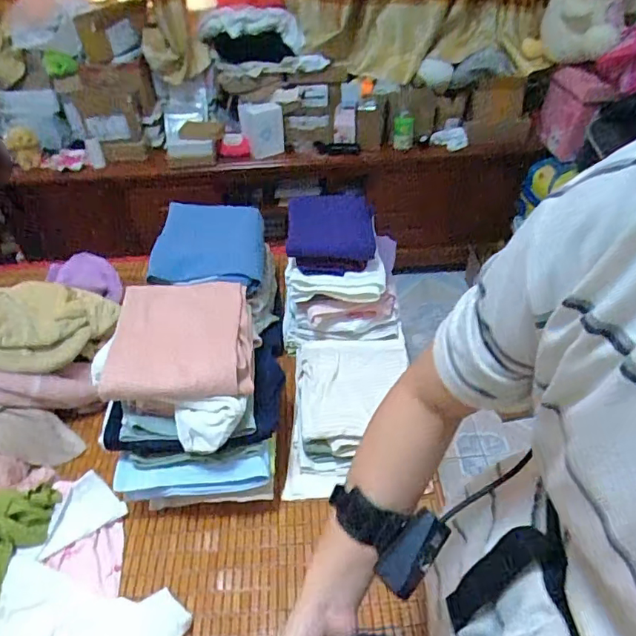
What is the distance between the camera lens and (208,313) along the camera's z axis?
0.897 meters

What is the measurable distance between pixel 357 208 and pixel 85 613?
0.921 metres

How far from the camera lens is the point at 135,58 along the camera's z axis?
5.590 ft

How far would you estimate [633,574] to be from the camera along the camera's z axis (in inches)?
9.62

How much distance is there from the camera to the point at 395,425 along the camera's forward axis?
0.448 metres

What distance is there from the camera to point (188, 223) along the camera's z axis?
117.1cm

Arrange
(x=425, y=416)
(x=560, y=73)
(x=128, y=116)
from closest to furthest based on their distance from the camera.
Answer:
1. (x=425, y=416)
2. (x=560, y=73)
3. (x=128, y=116)

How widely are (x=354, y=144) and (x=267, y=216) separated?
1.518 feet

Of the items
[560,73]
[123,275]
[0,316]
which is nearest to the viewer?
[0,316]

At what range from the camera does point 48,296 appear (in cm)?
105.8

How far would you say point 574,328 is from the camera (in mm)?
247

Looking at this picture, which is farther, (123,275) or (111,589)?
(123,275)

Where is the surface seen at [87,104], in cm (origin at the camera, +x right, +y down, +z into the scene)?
(-82.9, -76.5, 182.7)

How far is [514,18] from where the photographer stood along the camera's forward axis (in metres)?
1.599

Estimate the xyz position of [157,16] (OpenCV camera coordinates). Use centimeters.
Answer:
(-53.2, -99.9, 168.4)

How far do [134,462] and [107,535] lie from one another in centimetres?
15.0

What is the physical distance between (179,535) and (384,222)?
53.82 inches

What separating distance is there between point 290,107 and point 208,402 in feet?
4.366

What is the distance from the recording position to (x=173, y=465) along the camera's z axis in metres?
0.826

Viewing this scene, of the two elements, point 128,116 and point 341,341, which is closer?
point 341,341

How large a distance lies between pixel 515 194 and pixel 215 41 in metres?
1.179

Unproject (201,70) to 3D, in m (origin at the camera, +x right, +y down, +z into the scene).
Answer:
(-0.413, -0.882, 1.813)

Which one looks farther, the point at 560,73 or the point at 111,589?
the point at 560,73
